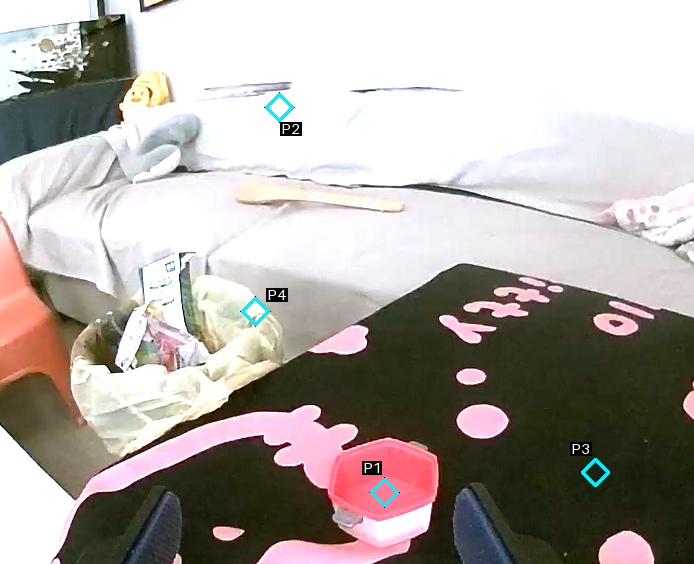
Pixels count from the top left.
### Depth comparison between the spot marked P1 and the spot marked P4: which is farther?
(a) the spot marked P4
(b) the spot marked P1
a

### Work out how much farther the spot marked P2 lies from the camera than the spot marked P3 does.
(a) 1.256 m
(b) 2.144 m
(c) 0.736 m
a

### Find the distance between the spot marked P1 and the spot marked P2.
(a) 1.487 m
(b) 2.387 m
a

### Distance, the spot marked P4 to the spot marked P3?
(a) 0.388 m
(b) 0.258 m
a

